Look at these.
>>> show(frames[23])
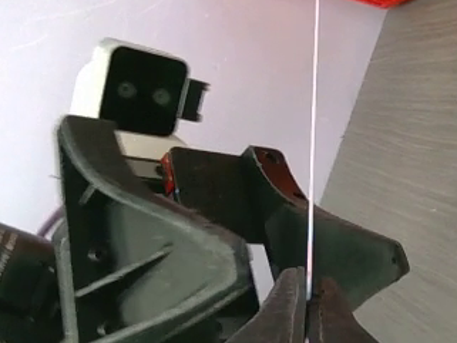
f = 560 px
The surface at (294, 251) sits 24.0 cm from the camera.
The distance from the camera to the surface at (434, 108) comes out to 50.4 cm.
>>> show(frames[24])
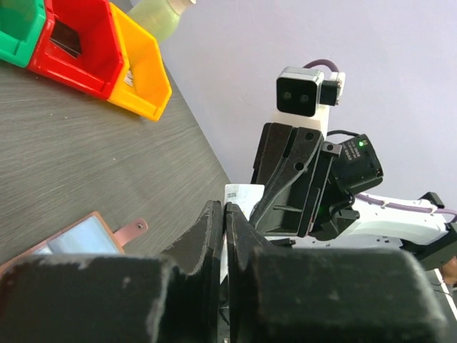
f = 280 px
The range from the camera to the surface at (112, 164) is 44.1 cm.
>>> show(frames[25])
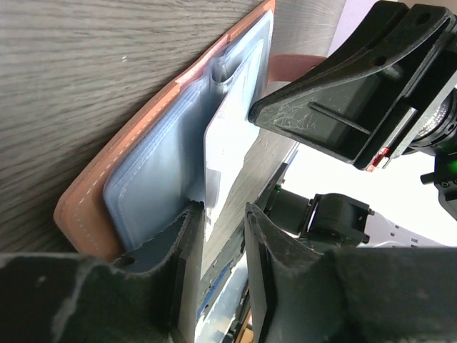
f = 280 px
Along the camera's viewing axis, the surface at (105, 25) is 6.7 cm out.
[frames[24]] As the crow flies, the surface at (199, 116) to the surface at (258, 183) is 61.0 cm.
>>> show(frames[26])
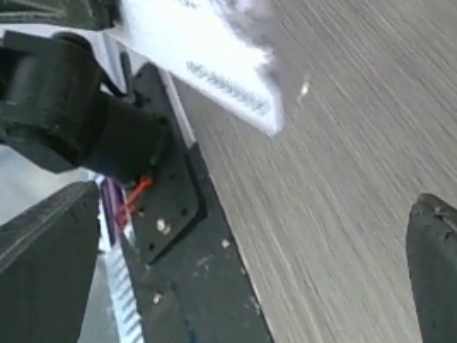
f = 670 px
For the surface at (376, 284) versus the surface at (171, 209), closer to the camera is the surface at (376, 284).
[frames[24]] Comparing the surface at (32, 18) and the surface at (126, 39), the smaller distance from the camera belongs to the surface at (32, 18).
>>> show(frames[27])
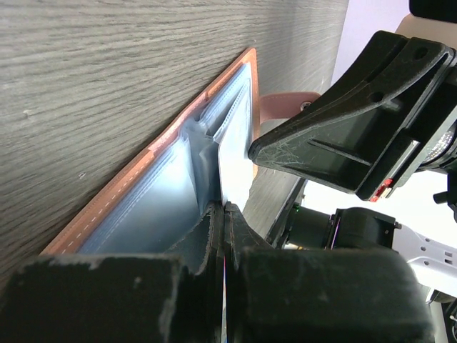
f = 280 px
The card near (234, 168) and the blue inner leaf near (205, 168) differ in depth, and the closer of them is the blue inner leaf.
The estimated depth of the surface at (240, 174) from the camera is 17.1 cm.
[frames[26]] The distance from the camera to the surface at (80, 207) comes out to 14.0 cm.
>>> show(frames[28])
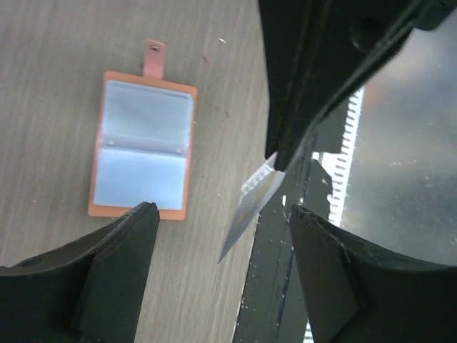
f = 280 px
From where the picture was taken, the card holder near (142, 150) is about 31.2 cm away.
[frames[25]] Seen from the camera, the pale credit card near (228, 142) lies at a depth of 14.8 cm.
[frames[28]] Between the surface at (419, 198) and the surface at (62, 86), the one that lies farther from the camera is the surface at (419, 198).
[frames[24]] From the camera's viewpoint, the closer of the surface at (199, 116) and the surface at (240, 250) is the surface at (240, 250).
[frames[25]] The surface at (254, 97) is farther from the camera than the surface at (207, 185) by 4.0 cm.
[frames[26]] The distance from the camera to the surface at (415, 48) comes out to 39.3 cm.
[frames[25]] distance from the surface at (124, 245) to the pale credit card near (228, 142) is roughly 7.6 cm
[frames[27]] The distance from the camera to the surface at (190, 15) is 10.8 cm.
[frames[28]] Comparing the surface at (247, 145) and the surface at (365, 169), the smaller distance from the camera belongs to the surface at (247, 145).
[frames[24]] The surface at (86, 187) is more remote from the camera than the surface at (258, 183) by 14.4 cm.
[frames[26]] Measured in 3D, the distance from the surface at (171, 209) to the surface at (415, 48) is 22.0 cm.
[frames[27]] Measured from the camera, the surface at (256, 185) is 25.7 cm away.
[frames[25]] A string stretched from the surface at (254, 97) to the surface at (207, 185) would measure 7.1 cm.
